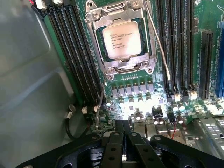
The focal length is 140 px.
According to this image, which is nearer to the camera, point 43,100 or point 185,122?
point 43,100

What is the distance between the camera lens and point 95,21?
161 mm

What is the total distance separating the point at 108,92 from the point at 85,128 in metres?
0.080

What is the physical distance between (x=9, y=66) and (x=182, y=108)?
8.60 inches

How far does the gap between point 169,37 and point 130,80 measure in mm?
75

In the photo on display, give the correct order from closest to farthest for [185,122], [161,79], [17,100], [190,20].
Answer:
[17,100]
[190,20]
[161,79]
[185,122]

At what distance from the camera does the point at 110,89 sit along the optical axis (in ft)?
0.691

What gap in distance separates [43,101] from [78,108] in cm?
7.8

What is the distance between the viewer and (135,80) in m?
0.198

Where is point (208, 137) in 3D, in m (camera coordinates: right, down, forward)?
(0.135, 0.072, 0.190)

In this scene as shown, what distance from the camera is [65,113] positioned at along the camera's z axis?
200 millimetres

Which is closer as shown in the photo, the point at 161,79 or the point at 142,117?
the point at 161,79

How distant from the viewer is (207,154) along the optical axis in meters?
0.079

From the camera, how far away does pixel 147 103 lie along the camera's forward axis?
0.213 metres

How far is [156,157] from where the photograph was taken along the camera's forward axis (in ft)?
0.245

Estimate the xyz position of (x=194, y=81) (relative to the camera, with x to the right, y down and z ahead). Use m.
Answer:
(0.114, -0.005, 0.189)

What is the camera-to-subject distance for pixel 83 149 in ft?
0.300

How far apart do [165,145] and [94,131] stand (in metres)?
0.187

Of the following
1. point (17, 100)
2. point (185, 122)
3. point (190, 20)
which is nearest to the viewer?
point (17, 100)

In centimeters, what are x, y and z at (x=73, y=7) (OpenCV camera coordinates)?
(-4.4, -9.0, 15.8)

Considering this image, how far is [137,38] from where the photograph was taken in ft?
0.535

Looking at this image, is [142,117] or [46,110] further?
[142,117]
